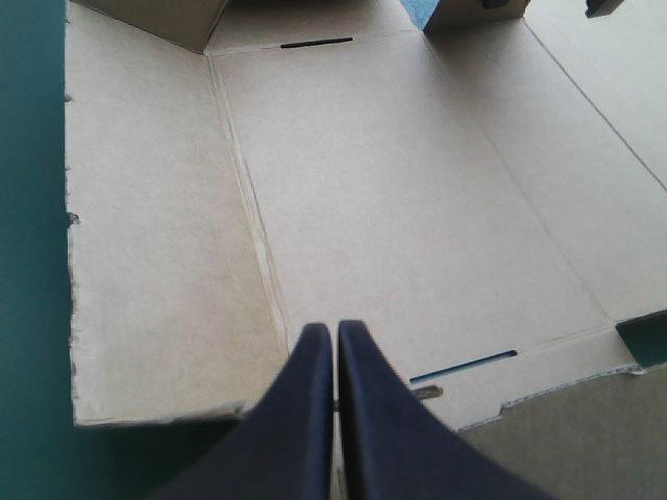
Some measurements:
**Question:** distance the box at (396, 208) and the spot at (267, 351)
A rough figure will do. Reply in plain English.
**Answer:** Approximately 12cm.

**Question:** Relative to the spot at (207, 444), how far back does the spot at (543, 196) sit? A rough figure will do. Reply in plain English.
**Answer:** Approximately 10cm.

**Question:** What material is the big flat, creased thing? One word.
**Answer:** Cardboard

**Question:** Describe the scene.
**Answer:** An opened-out cardboard box with creases, flaps and slots lies on a dark teal-green surface. Two dark gripper fingers reach in from the bottom of the view, over the near edge of the cardboard.

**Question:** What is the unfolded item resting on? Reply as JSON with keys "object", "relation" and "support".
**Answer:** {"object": "flattened cardboard box", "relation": "on", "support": "dark teal-green surface"}

